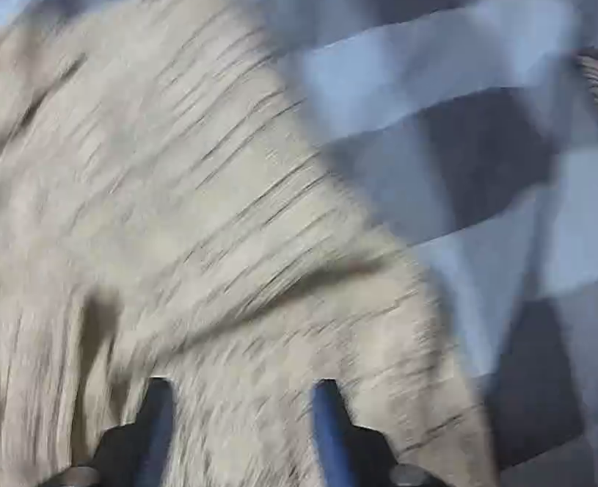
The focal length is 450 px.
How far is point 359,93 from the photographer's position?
0.37 meters

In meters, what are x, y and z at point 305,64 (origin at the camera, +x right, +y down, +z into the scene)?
(0.009, -0.160, 0.383)

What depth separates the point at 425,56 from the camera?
36.9 centimetres

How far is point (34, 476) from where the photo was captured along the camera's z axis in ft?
0.99

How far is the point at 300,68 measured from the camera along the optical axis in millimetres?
382

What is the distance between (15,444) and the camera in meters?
0.31

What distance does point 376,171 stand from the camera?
0.34 meters

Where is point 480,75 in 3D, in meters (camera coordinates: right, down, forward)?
(0.161, -0.147, 0.355)

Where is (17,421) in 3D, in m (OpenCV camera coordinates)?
(-0.246, 0.156, 0.319)

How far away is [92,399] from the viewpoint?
0.32 meters

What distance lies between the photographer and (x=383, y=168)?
341 millimetres

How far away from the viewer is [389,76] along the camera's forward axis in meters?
0.37
